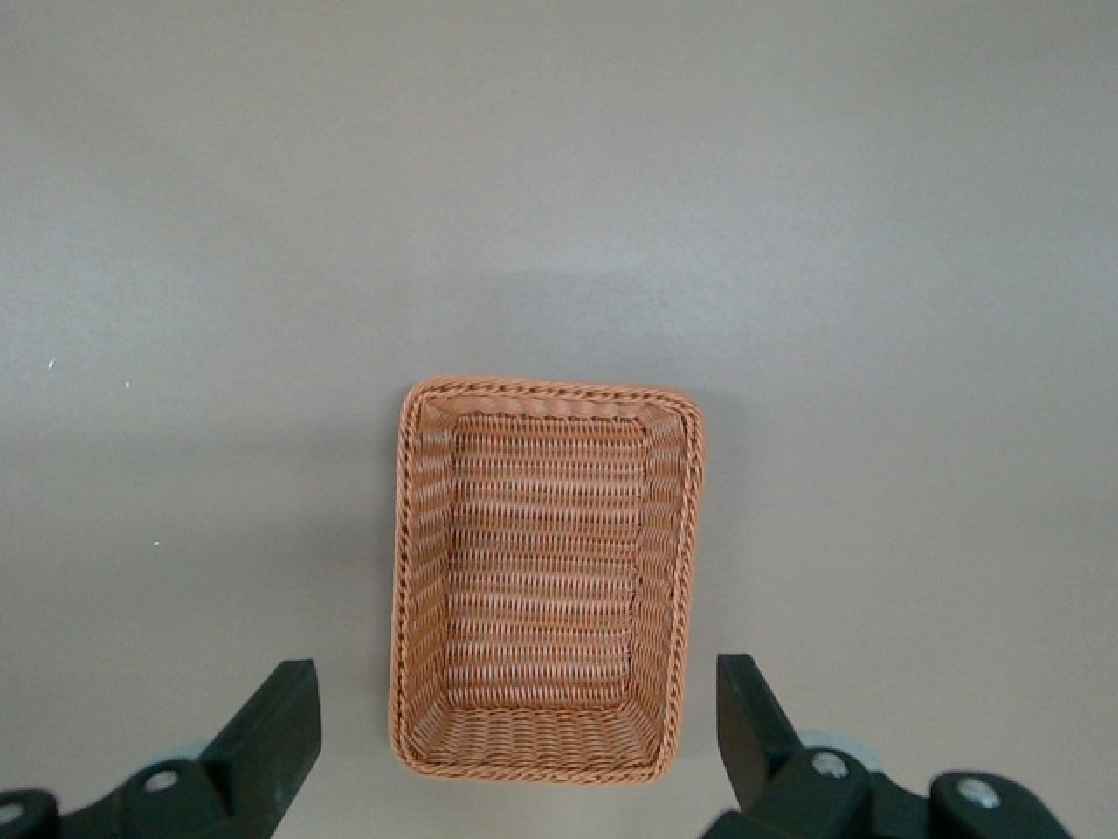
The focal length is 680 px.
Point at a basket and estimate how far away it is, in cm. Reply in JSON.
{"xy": [549, 493], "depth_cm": 59.3}
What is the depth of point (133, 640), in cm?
60.8
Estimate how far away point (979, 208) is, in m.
0.575
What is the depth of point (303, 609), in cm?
60.7
